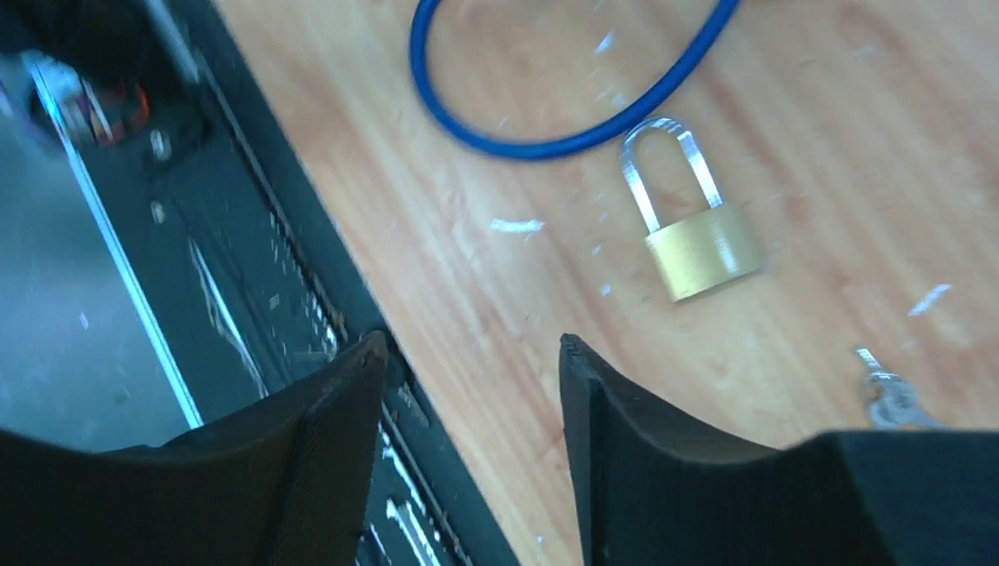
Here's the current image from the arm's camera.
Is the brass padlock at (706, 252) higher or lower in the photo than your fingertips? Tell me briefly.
In the photo, the brass padlock at (706, 252) appears higher than the fingertips.
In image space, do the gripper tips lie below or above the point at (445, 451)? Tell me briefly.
In the shot, the gripper tips are above the point at (445, 451).
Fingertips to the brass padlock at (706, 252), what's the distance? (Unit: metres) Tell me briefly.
Close to 0.208 m.
